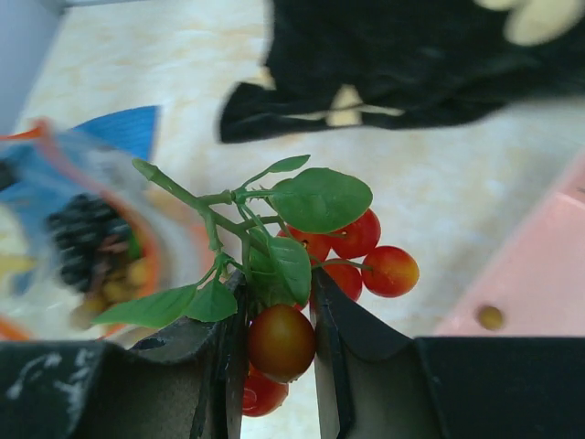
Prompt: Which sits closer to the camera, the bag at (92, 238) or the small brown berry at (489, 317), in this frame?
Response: The bag.

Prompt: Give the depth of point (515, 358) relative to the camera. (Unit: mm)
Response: About 33 mm.

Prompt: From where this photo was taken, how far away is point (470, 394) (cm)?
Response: About 3.1 cm.

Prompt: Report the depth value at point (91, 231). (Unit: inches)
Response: About 10.5 in.

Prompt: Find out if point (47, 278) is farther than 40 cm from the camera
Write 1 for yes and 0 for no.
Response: 1

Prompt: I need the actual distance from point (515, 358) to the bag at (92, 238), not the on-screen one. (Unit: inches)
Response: About 11.4 in.

